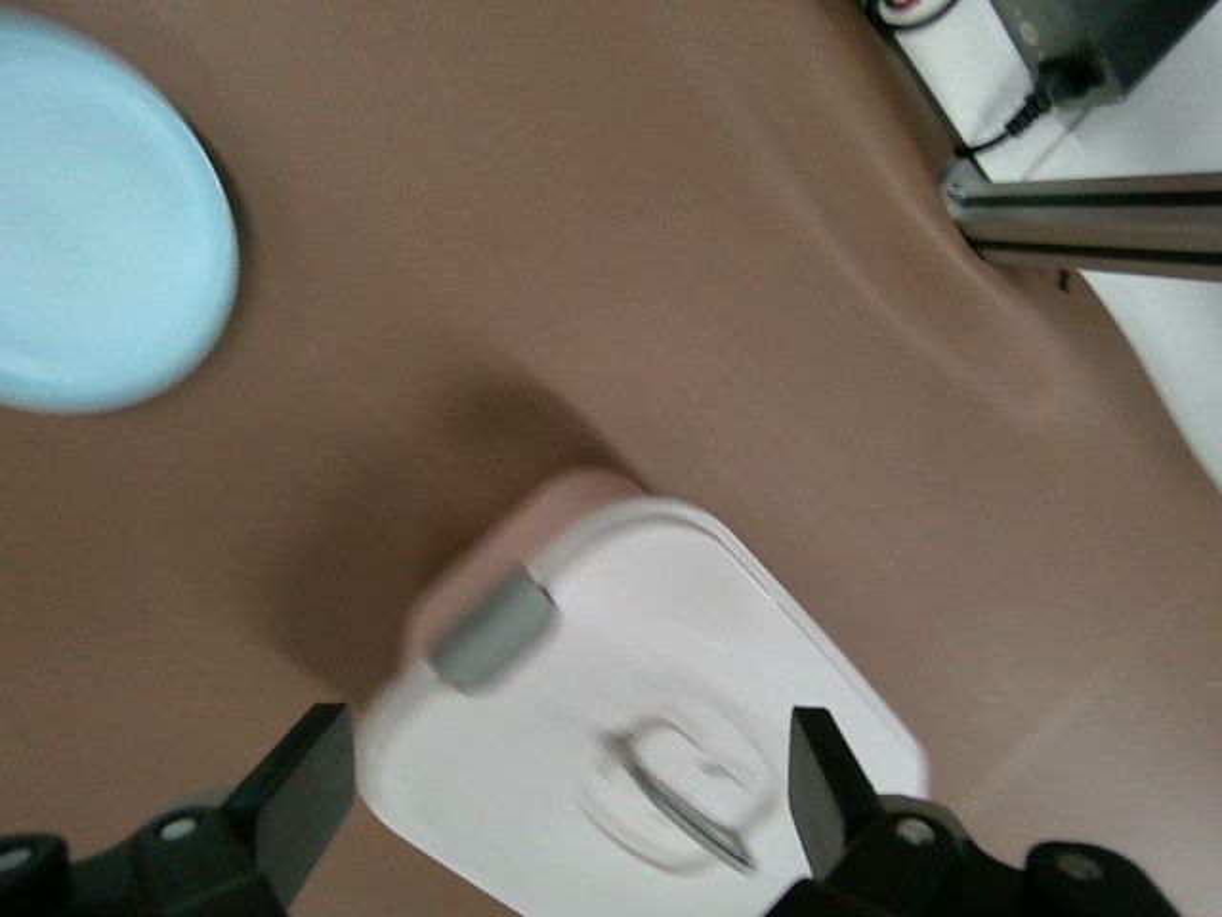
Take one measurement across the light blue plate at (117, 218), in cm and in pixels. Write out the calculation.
Actual size ~ 17.8 cm
Edges: (119, 60), (119, 405)
Size in pixels = 405 - 60 = 345 px
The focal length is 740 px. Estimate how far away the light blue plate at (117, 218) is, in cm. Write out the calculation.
Distance = focal length * actual size / size in pixels = 740 * 17.8 / 345 = 38.2 cm
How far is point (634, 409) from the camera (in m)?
0.51
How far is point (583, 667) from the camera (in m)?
0.38
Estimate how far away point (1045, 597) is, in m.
0.66
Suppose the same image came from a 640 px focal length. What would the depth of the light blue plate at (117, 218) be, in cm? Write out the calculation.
Distance = focal length * actual size / size in pixels = 640 * 17.8 / 345 = 33.0 cm
